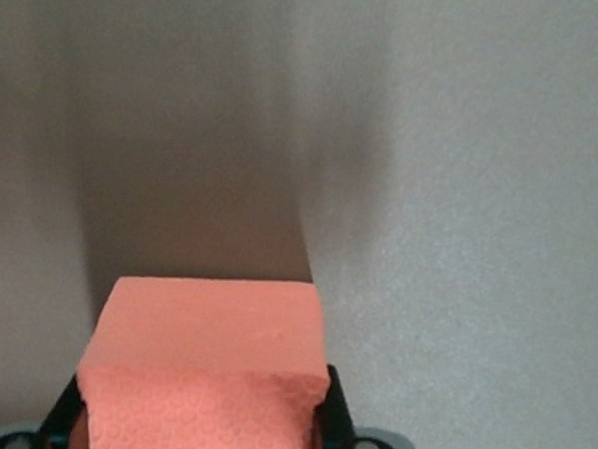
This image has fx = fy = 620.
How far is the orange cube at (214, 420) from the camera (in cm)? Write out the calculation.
Real size ~ 4.9 cm
Opposite edges: (88, 417), (313, 424)
Size in pixels = sqrt((313 - 88)**2 + (424 - 417)**2) = 225 px
Distance from the camera = focal length * real size / size in pixels = 620 * 4.9 / 225 = 13.5 cm
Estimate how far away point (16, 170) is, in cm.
19.0
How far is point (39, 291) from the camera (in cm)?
19.8
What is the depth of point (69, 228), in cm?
19.3
